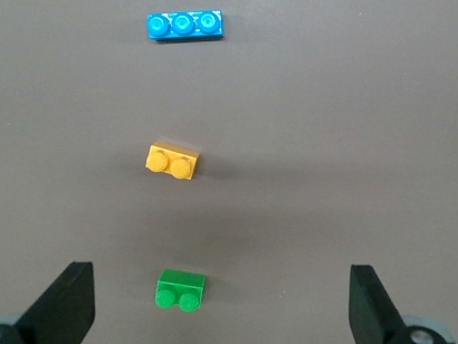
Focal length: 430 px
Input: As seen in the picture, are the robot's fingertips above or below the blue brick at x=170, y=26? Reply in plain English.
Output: In the picture, the robot's fingertips are below the blue brick at x=170, y=26.
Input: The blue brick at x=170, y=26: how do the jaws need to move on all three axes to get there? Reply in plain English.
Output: Go 9.2 centimeters to the left, 13.3 centimeters up and 38.9 centimeters forward.
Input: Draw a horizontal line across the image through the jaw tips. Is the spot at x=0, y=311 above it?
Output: No.
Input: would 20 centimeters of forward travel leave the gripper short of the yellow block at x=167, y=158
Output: yes
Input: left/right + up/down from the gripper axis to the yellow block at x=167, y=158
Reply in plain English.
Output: In the gripper's own frame, pointing the fingers straight at the yellow block at x=167, y=158 calls for a shift of 10.0 centimeters to the left and 3.5 centimeters down.
